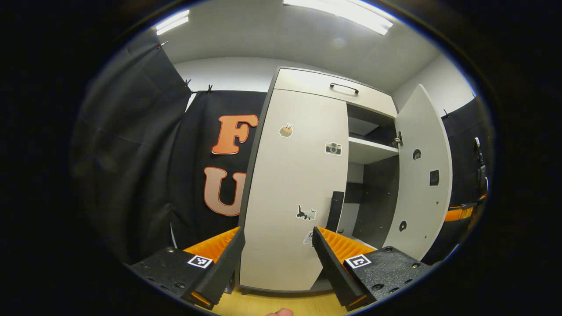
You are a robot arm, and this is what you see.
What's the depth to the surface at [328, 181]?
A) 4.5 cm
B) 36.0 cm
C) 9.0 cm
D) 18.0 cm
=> B
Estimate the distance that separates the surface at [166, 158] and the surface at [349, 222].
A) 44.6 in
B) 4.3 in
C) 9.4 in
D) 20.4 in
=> A
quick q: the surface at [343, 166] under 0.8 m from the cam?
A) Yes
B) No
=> A
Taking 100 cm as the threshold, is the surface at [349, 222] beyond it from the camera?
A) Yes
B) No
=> B
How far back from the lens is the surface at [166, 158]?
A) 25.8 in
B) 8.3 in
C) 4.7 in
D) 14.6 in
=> A
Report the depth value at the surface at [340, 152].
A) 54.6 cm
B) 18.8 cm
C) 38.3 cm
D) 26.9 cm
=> C
